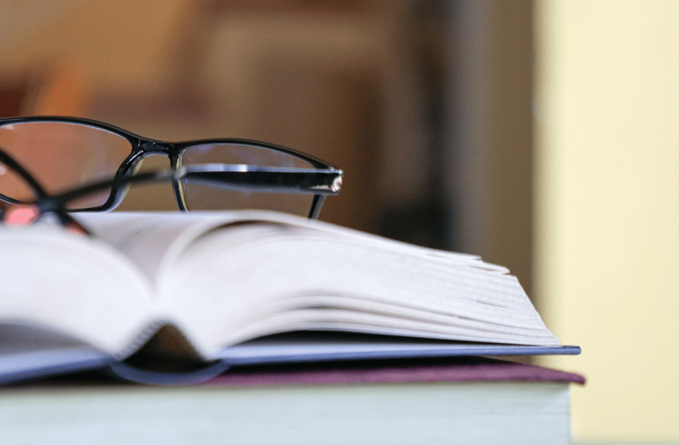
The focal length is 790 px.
Input: What distance is pixel 246,179 from the camera at? Give it in metres. Answer in JSON.
Output: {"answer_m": 0.269}
Input: Quick one: depth of the purple book seen at 395,373? Give it in metres. Answer in JSON.
Output: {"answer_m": 0.254}
Input: In three-dimensional space, how far apart are the eyeglass temple arm seen at 224,180 and the purple book seen at 395,373? Give it in metres. Answer in JSON.
Output: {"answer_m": 0.085}
Input: Quick sanity check: the eyeglass temple arm seen at 224,180 more than 0.45 meters out from the camera? Answer in JSON.
Output: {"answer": false}
Input: Quick one: depth of pixel 172,382? Give it in metres. Answer in JSON.
Output: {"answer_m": 0.237}
